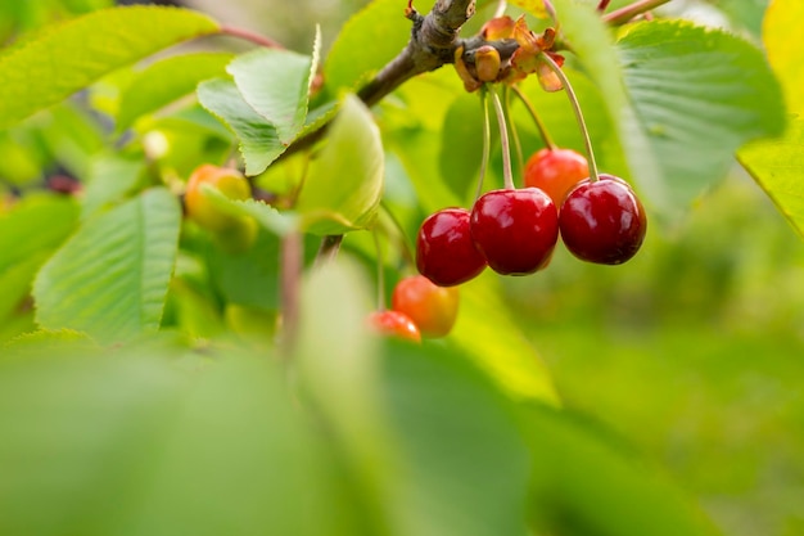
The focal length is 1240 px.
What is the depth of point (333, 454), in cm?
19.4
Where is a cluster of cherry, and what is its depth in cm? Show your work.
Position in the image: (534, 223)
Edge pixels: (416, 251), (637, 199)
Size in the image = √((637 - 416)² + (251 - 199)²) = 227 px
Real size ≈ 5.4 cm
Distance from the camera = focal length · real size / size in the image = 1240 · 5.4 / 227 = 29.5 cm
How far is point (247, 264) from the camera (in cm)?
38.9
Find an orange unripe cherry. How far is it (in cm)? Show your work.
Position in the image: (556, 172)
Edge pixels: (525, 175), (588, 169)
Size in the image = √((588 - 525)² + (175 - 169)²) = 63 px
Real size ≈ 1.8 cm
Distance from the camera = focal length · real size / size in the image = 1240 · 1.8 / 63 = 35.4 cm
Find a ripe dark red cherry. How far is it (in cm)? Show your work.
Position in the image: (603, 221)
Edge pixels: (588, 181), (618, 264)
Size in the image = √((618 - 588)² + (264 - 181)²) = 88 px
Real size ≈ 2.1 cm
Distance from the camera = focal length · real size / size in the image = 1240 · 2.1 / 88 = 29.6 cm
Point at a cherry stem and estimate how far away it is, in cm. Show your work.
Position in the image: (577, 115)
Edge pixels: (549, 54), (599, 178)
Size in the image = √((599 - 549)² + (178 - 54)²) = 134 px
Real size ≈ 3.2 cm
Distance from the camera = focal length · real size / size in the image = 1240 · 3.2 / 134 = 29.6 cm
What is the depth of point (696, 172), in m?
0.233
